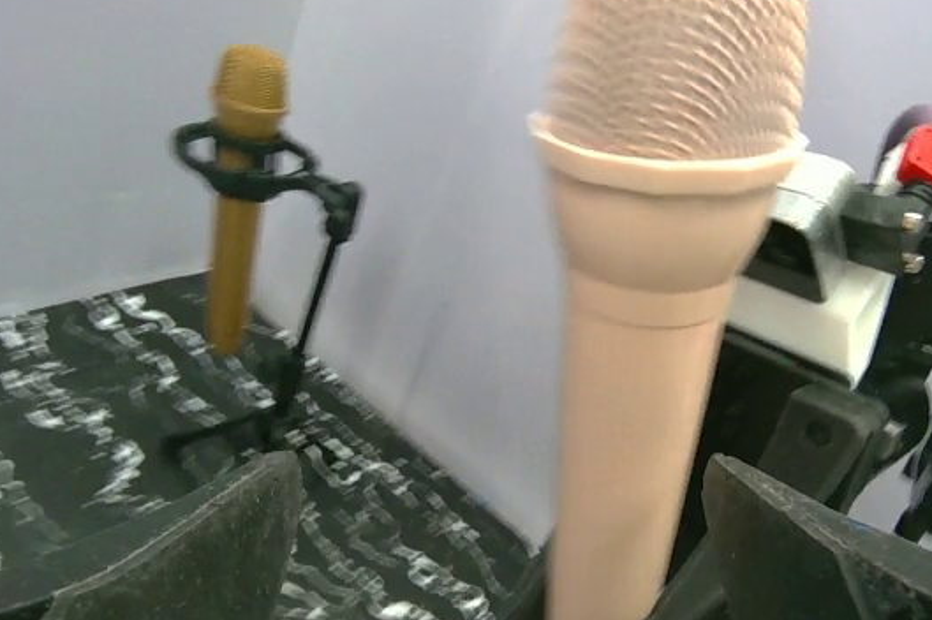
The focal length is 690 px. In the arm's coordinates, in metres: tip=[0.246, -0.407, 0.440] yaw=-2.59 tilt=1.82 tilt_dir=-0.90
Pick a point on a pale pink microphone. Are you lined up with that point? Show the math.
Pale pink microphone: at (666, 134)
Going straight down, the gripper lands at: (501, 472)
Offset right in the image ≈ -0.004 m
Offset up in the image ≈ 0.006 m
Image right, in the arm's axes = (cos(yaw), sin(yaw)) = (cos(-2.59), sin(-2.59)) = (-0.852, -0.524)
Image up, in the arm's axes = (-sin(yaw), cos(yaw)) = (0.524, -0.852)
Move = offset right × image right + offset up × image up = -0.004 × (-0.852, -0.524) + 0.006 × (0.524, -0.852) = (0.007, -0.003) m
Goal = tip + move = (0.246, -0.407) + (0.007, -0.003) = (0.253, -0.410) m
Length of the move = √(0.007² + (-0.003)²) = 0.008 m
Lined up (within 0.02 m)? 0.008 < 0.02, so yes
